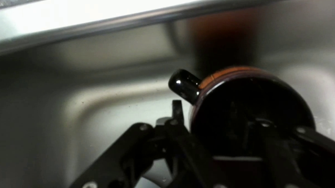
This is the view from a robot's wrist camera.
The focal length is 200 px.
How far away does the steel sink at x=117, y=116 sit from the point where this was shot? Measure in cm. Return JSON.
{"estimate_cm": 27.4}
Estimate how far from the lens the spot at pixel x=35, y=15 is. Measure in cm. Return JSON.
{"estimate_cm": 13.7}
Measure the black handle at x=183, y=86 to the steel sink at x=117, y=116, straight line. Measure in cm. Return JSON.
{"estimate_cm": 13.6}
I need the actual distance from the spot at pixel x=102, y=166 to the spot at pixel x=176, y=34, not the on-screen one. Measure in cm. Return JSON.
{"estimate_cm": 12.6}
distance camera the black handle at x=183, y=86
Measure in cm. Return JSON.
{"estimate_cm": 17.1}
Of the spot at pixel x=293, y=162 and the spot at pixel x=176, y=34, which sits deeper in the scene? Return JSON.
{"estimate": "spot at pixel x=176, y=34"}
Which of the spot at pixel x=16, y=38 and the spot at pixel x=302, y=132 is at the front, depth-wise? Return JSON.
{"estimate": "spot at pixel x=302, y=132"}
